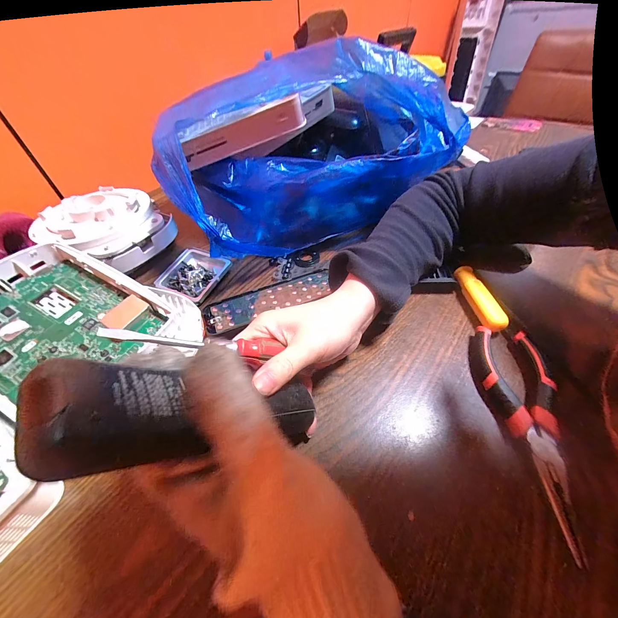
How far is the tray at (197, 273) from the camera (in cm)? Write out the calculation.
Endpoints: (154, 285), (231, 262)
Actual size ≈ 9.8 cm
Size in the image = √((231 - 154)² + (285 - 262)²) = 80 px
Focal length ≈ 270 px
Depth = focal length · actual size / size in the image = 270 · 9.8 / 80 = 33.1 cm
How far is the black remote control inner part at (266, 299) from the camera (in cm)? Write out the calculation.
Endpoints: (204, 326), (327, 284)
Actual size ≈ 14.1 cm
Size in the image = √((327 - 204)² + (326 - 284)²) = 130 px
Depth = focal length · actual size / size in the image = 270 · 14.1 / 130 = 29.3 cm
